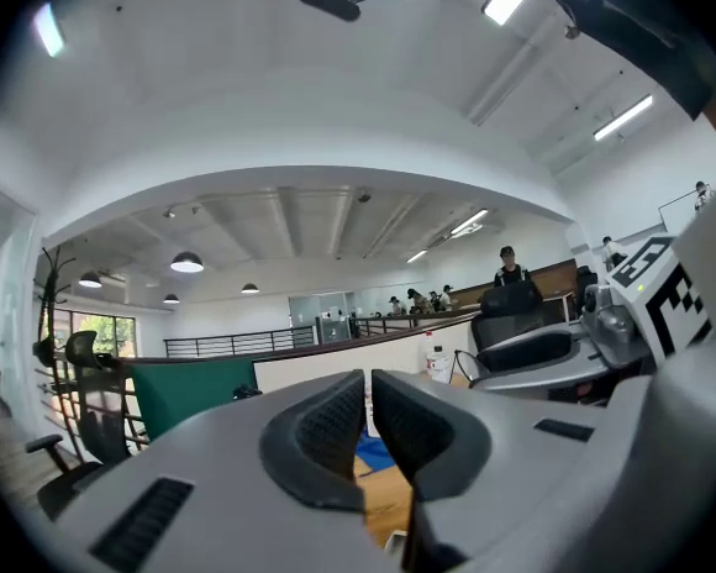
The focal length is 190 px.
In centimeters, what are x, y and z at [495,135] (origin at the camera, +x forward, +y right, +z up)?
(182.5, 196.2, 216.3)

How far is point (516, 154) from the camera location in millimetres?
1879

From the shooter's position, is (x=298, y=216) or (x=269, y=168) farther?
(x=298, y=216)

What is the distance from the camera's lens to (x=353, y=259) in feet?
18.373

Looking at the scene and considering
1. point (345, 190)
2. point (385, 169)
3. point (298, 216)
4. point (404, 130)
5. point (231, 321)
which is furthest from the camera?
point (231, 321)

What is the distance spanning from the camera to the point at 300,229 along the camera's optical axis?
3989mm

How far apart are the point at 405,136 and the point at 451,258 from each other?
14.141 feet

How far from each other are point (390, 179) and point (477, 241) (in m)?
4.180

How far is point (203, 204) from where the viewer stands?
247.3cm

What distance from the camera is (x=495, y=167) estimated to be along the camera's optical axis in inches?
63.74

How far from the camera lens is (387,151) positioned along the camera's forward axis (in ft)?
4.083

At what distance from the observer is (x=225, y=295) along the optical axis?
4.733 meters

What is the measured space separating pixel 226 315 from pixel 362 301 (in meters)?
3.918

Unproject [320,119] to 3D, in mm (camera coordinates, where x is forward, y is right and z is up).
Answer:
(1176, -312, 1341)

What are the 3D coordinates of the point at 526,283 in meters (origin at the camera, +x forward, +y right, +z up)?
(0.824, 0.936, 0.011)

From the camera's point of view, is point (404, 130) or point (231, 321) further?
point (231, 321)

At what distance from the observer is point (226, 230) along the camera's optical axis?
3.336m

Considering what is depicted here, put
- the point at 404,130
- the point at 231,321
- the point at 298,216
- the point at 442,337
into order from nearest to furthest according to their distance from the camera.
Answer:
1. the point at 442,337
2. the point at 404,130
3. the point at 298,216
4. the point at 231,321

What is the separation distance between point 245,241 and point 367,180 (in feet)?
12.362

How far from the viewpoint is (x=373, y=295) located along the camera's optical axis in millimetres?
5408

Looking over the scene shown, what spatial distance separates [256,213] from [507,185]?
3908 mm

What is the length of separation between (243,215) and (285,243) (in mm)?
1405

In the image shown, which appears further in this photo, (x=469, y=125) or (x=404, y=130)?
(x=469, y=125)
